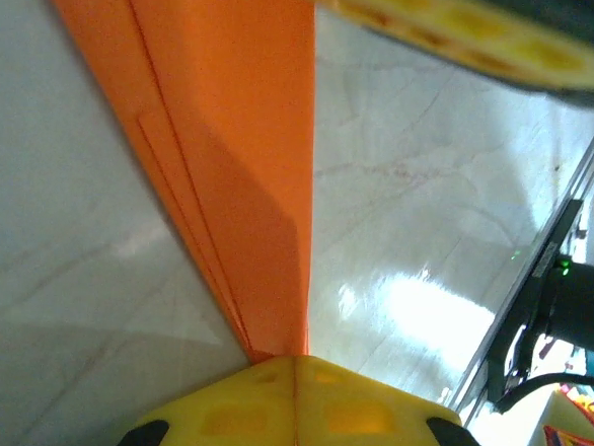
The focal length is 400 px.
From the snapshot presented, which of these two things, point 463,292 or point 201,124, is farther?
point 463,292

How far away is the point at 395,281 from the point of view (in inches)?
5.11

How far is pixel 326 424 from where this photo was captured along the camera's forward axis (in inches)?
2.47

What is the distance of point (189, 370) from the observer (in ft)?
0.242

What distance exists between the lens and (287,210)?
8.4 centimetres

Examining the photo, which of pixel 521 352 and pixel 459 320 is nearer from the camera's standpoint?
pixel 459 320

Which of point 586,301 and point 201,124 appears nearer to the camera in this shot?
point 201,124

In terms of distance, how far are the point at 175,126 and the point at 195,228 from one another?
0.017m

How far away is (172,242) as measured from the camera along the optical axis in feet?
0.215

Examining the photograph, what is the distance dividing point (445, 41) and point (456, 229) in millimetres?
119

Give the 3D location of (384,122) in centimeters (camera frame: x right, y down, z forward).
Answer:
(2.3, -2.7, 10.5)

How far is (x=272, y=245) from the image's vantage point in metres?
0.083

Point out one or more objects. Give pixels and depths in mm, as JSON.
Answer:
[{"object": "folded paper", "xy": [235, 165], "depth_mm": 72}]

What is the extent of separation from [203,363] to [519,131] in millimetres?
191

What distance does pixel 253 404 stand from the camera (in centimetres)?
7.0

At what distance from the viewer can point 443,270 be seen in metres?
0.160

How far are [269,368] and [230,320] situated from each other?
1.3 centimetres

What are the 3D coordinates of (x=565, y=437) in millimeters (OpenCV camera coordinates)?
(378, 302, 557)
